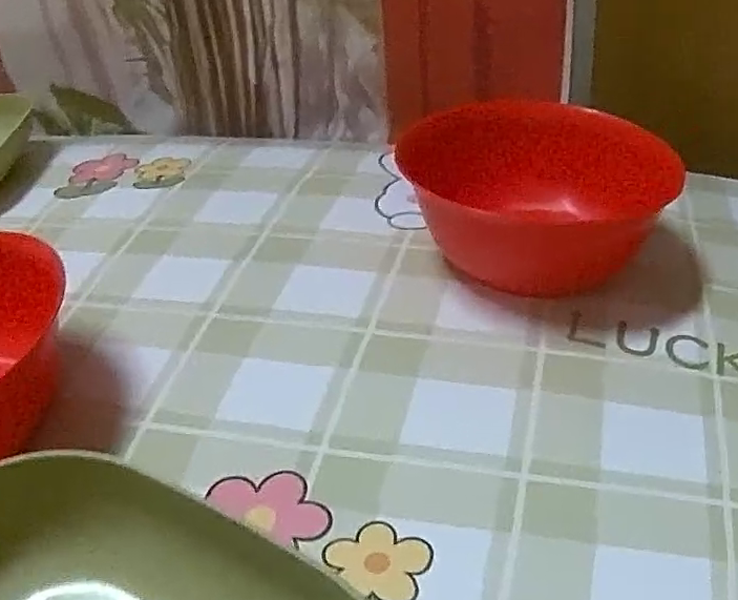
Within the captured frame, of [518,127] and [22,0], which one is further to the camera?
[22,0]

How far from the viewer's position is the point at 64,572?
16.5cm

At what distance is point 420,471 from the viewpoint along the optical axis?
24.3 centimetres

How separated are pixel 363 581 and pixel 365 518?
23 mm

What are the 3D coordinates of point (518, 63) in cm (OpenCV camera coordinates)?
(8.2, -13.8, 43.4)

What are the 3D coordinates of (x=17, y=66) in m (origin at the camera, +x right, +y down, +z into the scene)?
(-0.255, -0.181, 0.520)

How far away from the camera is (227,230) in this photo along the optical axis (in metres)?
0.371

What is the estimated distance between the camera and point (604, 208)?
0.340 meters

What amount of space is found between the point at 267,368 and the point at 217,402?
0.077 ft

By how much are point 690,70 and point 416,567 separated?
0.340m

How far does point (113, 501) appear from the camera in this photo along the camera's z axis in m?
0.162

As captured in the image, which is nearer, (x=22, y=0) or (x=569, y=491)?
(x=569, y=491)

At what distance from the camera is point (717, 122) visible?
429 mm

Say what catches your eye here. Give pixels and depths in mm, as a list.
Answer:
- bunny-print checked tablecloth (668, 462): 239 mm

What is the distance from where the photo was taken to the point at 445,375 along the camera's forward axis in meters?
0.279

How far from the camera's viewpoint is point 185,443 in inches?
10.20

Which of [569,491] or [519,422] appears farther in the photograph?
[519,422]

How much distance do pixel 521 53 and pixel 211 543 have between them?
356 mm
